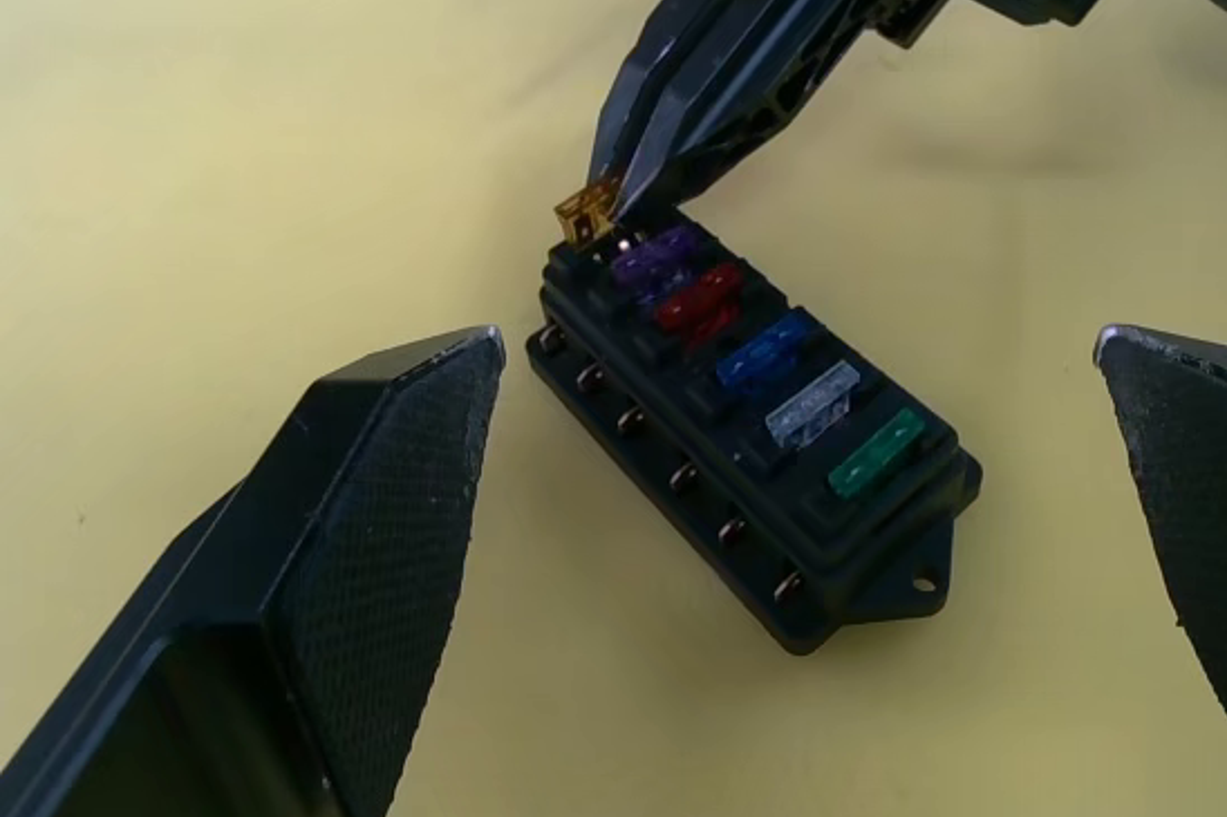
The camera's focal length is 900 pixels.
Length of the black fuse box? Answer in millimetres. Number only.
102

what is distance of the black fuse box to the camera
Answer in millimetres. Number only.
156

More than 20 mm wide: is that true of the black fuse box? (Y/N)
Y

